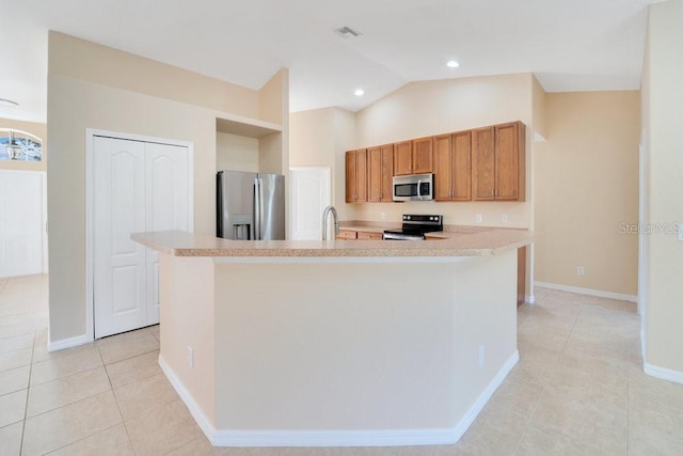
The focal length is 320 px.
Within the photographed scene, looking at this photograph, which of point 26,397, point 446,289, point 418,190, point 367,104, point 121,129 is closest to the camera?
point 446,289

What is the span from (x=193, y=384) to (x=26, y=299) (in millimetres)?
4260

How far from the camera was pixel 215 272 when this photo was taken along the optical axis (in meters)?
1.70

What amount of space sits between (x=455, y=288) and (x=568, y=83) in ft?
13.8

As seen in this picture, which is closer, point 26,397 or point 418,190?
point 26,397

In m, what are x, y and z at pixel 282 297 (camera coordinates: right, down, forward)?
(-0.32, 0.37, 1.71)

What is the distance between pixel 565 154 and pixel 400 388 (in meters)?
4.65

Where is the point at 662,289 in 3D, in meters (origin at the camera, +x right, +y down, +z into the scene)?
(2.41, 0.47, 2.42)

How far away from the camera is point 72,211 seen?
9.77 ft

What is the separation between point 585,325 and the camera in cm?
353

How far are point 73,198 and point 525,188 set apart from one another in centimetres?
502

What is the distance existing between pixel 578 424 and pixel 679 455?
0.42 metres

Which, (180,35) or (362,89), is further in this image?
(362,89)

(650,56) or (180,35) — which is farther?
(180,35)

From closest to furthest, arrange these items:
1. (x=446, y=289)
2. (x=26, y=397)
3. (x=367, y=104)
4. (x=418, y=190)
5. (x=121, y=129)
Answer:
1. (x=446, y=289)
2. (x=26, y=397)
3. (x=121, y=129)
4. (x=418, y=190)
5. (x=367, y=104)

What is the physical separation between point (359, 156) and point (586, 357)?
4.35 meters

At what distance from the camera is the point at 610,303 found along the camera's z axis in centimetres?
425

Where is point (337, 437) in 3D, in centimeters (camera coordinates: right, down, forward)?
(-2, 112, 173)

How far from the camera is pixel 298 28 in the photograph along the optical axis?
11.6 ft

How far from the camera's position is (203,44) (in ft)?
11.8

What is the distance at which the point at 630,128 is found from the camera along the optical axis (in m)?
4.25

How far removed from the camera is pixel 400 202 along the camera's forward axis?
5.61m

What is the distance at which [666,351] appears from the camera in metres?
2.43
